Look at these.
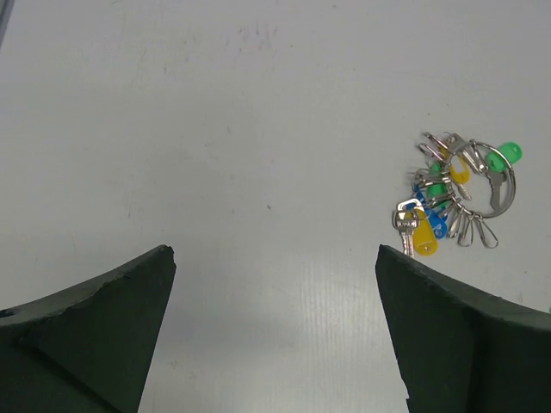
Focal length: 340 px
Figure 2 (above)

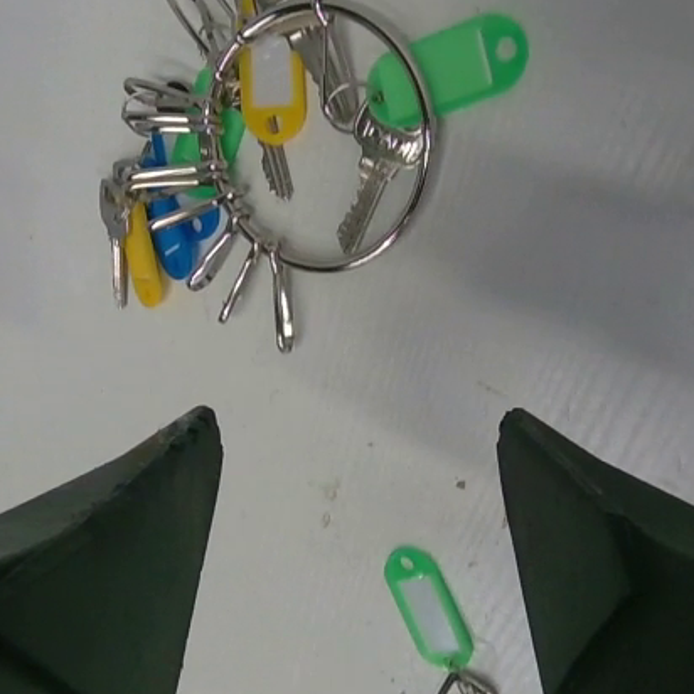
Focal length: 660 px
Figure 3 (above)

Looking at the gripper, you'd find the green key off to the left in this shot.
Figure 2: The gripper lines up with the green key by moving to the right.
